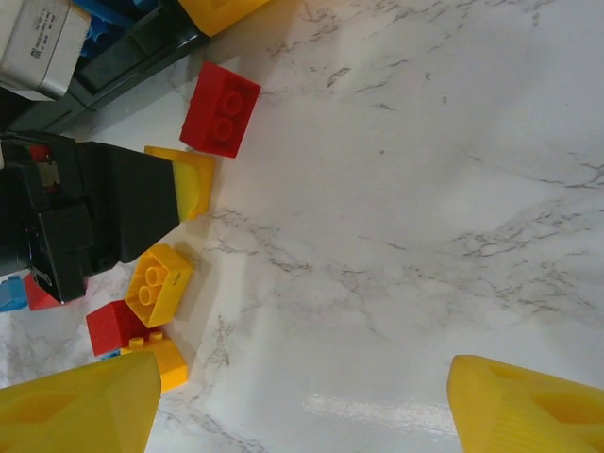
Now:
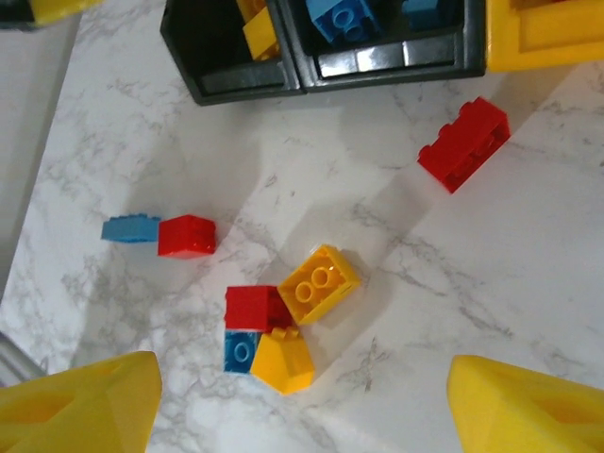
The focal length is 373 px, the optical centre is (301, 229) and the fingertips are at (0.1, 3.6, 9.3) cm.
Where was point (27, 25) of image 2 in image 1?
out of view
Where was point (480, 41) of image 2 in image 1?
[182, 12]
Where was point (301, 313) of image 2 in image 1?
[148, 316]
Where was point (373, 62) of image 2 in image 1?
[122, 62]
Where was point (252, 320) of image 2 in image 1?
[110, 339]
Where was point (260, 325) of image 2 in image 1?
[117, 341]
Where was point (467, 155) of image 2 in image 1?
[211, 118]
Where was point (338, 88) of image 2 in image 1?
[114, 96]
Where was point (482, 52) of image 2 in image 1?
[190, 20]
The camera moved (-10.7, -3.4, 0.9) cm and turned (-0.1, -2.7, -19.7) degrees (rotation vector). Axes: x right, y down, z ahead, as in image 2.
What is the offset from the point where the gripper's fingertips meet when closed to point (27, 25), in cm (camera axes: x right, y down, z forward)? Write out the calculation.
Same point in image 1: out of view, so can't triangulate
Depth by eye: about 17.8 cm
Right of the camera: about -13.2 cm
Down from the camera: about -9.9 cm
Offset = (right, down, depth) - fingertips = (-13.2, -9.9, 17.8) - (0.1, 3.6, 9.3) = (-13.3, -13.5, 8.5) cm
Between the fingers? no
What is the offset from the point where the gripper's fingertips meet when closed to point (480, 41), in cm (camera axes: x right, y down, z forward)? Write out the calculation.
Same point in image 1: (182, 12)
Lens distortion: small
Corrected for the turn = (182, 12) rotated by (0.1, 2.7, 19.7) degrees = (280, -11)
Disparity in x = 280 - 480 = -200 px
Pixels from centre = 280 - 301 = -21 px
Depth = (focal length * move right - pixels from centre * move ahead) / disparity = (373 * (-10.7) - (-21) * 0.9) / (-200) = (-3991.1 - (-18.9)) / (-200) = -3972.2 / (-200) = 19.9 cm
Right of the camera: about 9.7 cm
Down from the camera: about -10.1 cm
Offset = (right, down, depth) - fingertips = (9.7, -10.1, 19.9) - (0.1, 3.6, 9.3) = (9.6, -13.7, 10.6) cm
Between the fingers? no
